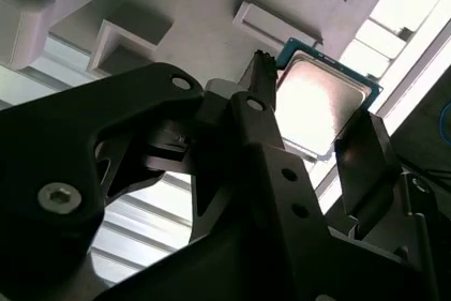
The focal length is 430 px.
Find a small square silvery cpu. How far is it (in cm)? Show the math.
Position in the image: (320, 92)
Edge pixels: (290, 143), (335, 62)
Apparent span = √((335 - 290)² + (143 - 62)²) = 93 px
Real span ≈ 3.5 cm
Depth = focal length × real span / apparent span = 430 × 3.5 / 93 = 16.2 cm
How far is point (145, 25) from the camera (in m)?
0.26
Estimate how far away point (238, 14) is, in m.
0.27
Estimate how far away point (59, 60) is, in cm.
30.4
